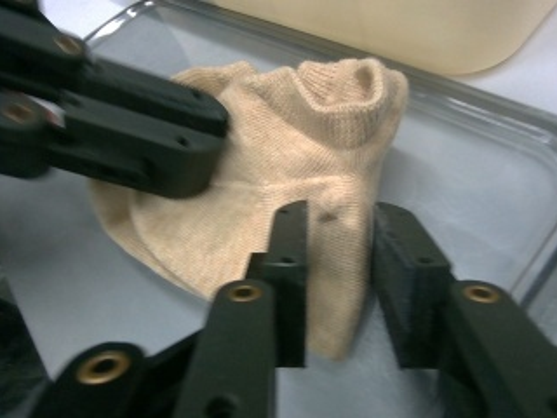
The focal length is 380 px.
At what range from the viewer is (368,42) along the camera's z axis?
16.0 centimetres

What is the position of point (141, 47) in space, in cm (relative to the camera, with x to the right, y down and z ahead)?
(-8.4, -10.0, 24.2)

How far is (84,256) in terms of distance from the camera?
0.518 ft

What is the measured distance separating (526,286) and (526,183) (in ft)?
0.12

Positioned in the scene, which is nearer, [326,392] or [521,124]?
[326,392]

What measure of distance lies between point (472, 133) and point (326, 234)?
75mm

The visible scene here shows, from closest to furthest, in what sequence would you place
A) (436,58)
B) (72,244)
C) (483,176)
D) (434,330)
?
(434,330)
(483,176)
(436,58)
(72,244)

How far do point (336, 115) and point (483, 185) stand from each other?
0.06 metres

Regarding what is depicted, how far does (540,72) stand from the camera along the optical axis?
5.29 inches

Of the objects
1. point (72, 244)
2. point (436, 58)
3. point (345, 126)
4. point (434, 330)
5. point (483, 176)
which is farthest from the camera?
point (72, 244)

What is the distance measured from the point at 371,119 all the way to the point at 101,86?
0.07m

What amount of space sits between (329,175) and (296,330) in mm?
42

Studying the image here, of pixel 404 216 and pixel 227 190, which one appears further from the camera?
pixel 227 190

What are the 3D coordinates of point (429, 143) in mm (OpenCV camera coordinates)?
(55, -24, 133)

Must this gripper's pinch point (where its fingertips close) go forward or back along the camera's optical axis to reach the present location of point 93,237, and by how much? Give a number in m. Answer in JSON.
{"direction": "forward", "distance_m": 0.051}

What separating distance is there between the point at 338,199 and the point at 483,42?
0.292 feet

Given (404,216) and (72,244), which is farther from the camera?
(72,244)

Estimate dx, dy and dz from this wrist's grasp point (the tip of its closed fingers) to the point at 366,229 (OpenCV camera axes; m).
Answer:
(0.004, -0.004, -0.019)

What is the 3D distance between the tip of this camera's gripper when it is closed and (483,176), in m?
0.05

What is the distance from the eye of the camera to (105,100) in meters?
0.10

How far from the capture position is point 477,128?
0.426 ft

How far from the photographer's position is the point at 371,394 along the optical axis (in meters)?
0.10

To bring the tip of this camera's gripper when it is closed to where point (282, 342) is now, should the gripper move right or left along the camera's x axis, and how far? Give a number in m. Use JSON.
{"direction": "left", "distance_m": 0.017}

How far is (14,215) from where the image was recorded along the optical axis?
0.19 meters

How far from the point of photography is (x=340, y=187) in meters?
0.10

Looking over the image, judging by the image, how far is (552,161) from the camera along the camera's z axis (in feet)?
0.37

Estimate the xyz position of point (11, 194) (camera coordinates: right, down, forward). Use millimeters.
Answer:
(-132, -7, 197)
